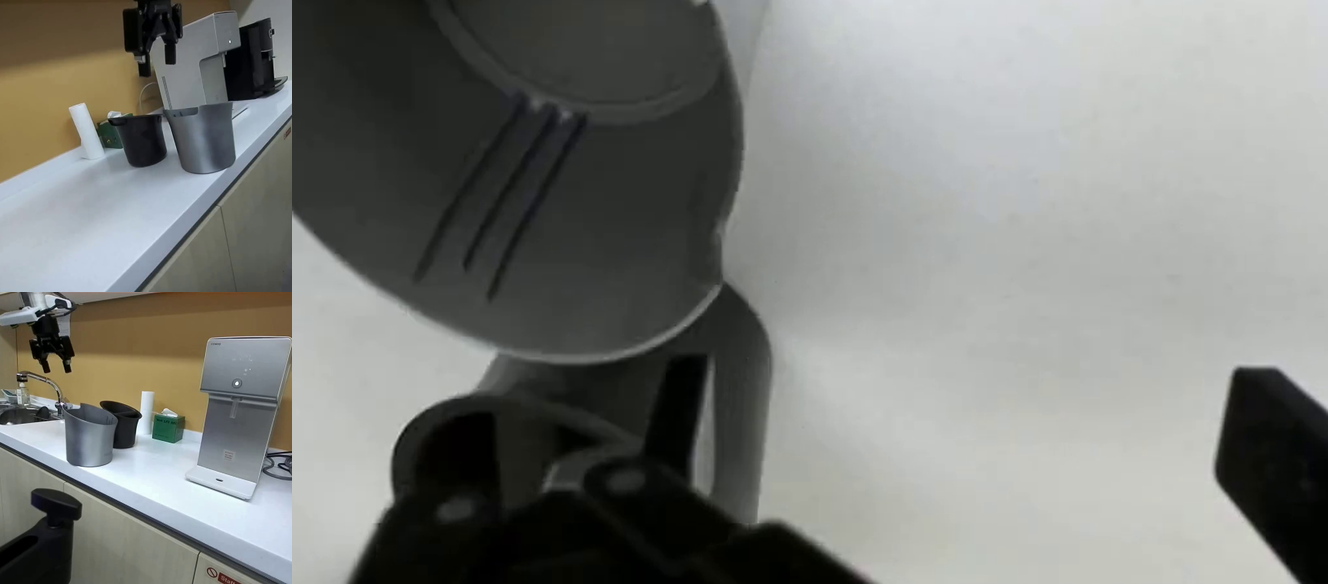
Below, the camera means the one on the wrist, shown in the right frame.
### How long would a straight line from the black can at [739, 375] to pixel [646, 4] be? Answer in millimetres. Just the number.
168

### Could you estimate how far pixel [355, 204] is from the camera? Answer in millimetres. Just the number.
323

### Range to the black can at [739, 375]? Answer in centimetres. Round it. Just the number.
44

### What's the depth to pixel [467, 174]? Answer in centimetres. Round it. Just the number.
36

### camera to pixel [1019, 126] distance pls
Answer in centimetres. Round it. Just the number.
42

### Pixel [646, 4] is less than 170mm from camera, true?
No.

